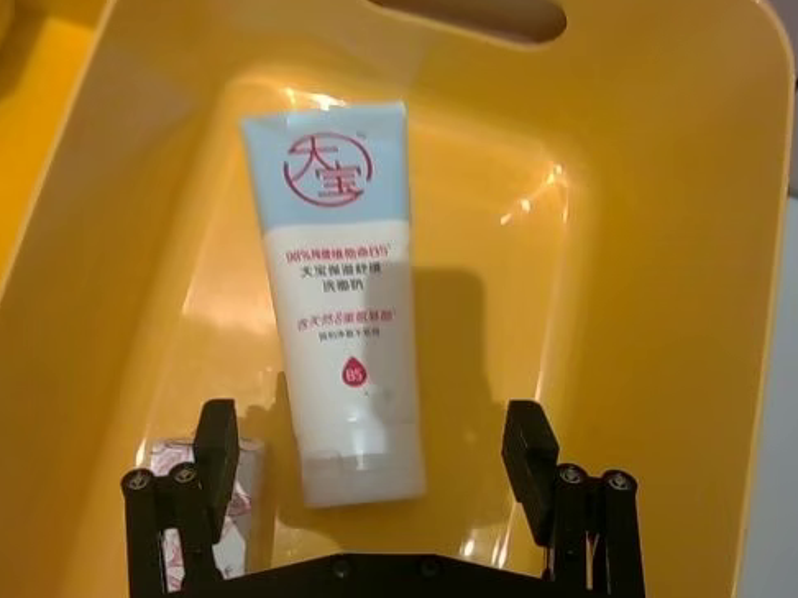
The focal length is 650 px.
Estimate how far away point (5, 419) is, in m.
0.18
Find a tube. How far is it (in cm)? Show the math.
Location: (327, 170)
Opposite edges: (276, 312), (410, 299)
Size in pixels = √((410 − 276)² + (312 − 299)²) = 135 px
Actual size ≈ 4.8 cm
Distance from the camera = focal length × actual size ÷ size in pixels = 650 × 4.8 ÷ 135 = 23.1 cm
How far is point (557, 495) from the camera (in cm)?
14.2
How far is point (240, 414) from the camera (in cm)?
28.3
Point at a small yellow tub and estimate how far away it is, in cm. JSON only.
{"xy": [601, 104], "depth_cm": 26.6}
